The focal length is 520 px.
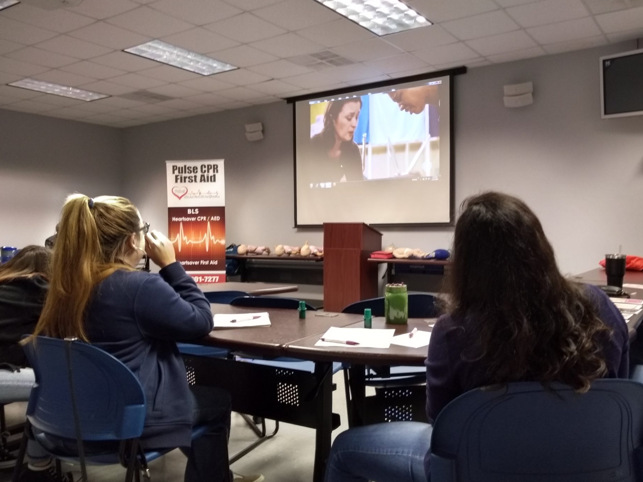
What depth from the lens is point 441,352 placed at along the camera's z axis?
1075mm

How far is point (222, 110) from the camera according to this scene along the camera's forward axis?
774cm

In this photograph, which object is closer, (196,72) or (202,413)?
(202,413)

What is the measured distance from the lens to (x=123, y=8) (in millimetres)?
4128

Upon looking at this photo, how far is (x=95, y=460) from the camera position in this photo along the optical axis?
5.03 ft

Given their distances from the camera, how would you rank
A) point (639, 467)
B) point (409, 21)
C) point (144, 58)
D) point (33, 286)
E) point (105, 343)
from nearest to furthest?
point (639, 467) → point (105, 343) → point (33, 286) → point (409, 21) → point (144, 58)

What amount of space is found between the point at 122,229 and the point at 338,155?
202 inches

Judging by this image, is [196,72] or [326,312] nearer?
[326,312]

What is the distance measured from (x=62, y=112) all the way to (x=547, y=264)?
8249mm

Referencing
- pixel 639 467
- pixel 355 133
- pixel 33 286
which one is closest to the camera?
pixel 639 467

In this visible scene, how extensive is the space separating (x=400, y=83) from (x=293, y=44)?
5.29 feet

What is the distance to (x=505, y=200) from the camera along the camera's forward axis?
107 cm

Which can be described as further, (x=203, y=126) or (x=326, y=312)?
(x=203, y=126)

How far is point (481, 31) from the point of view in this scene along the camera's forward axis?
4.55m

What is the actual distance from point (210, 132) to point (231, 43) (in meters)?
3.23

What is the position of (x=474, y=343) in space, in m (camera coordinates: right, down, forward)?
(0.30, 0.20, 1.02)

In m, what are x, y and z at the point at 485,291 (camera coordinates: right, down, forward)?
(0.33, 0.10, 1.04)

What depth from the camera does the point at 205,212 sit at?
653cm

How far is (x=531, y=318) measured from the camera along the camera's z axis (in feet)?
3.33

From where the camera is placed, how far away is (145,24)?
444cm

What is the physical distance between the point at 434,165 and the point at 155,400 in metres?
4.88

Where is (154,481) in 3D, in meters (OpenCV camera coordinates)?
(-0.73, 1.05, 2.29)

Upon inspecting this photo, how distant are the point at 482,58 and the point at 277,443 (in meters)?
4.37
